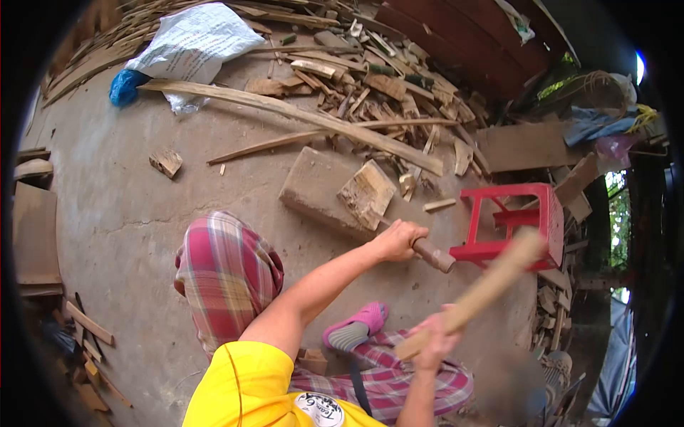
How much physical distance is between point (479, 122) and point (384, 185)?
106.2 centimetres

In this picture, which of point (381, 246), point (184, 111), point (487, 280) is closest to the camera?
point (487, 280)

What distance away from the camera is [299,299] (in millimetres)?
303

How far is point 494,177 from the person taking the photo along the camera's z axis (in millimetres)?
1173

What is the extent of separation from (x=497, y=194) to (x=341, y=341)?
839 mm

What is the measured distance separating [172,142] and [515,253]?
94.0 centimetres

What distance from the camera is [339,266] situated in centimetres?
36.7

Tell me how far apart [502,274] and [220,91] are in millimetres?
914

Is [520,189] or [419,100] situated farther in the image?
[419,100]

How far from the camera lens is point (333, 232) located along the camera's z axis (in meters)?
0.698

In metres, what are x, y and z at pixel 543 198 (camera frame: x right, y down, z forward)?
(0.719, -0.076, 0.551)

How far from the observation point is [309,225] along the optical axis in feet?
2.212

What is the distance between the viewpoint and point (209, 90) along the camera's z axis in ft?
1.866

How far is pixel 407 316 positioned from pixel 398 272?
197mm

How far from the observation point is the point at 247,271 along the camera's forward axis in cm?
23.8

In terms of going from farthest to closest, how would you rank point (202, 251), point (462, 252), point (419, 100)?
point (419, 100) > point (462, 252) > point (202, 251)

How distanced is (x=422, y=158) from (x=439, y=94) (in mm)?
506

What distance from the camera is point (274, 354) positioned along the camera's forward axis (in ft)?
0.646

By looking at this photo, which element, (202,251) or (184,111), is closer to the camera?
(202,251)

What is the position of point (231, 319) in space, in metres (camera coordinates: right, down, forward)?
(-0.142, 0.125, 0.222)

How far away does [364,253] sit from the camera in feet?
1.339

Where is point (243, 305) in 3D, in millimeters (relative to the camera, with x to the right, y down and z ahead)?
(-128, 107, 234)
